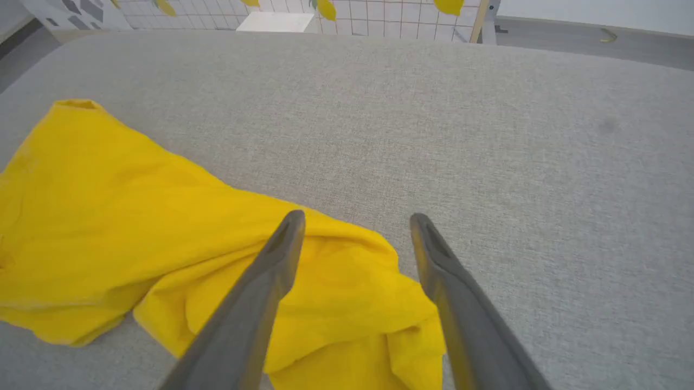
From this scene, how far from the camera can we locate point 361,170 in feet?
0.69

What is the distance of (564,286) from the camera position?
0.527 feet

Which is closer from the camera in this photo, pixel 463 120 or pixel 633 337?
pixel 633 337

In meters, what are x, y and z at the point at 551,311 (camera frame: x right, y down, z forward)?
(0.121, 0.071, 0.155)

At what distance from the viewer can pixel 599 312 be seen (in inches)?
6.01

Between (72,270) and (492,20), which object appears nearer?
(72,270)

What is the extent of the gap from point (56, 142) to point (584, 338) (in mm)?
399

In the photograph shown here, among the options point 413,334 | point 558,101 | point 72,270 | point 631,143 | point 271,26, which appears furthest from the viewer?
point 271,26

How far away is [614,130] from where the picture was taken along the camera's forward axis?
0.22 m

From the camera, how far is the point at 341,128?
0.775 feet

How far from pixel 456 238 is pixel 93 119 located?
0.31 meters

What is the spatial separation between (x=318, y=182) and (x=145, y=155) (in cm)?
14.6

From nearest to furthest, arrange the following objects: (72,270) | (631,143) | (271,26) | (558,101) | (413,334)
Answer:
(413,334) < (72,270) < (631,143) < (558,101) < (271,26)

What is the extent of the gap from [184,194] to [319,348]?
14.3 cm

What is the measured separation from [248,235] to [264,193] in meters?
0.05

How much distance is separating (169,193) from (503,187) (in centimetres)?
24.6

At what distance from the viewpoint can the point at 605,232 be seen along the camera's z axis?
17.5 cm

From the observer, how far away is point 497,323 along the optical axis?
63 millimetres

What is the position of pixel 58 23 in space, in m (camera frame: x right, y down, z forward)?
(-1.261, -0.744, 1.073)

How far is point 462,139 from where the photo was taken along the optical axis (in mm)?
220

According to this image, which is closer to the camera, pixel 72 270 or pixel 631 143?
pixel 72 270

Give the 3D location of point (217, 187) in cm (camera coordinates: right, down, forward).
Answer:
(-9.8, -0.4, 20.1)

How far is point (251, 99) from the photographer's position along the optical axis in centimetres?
26.7
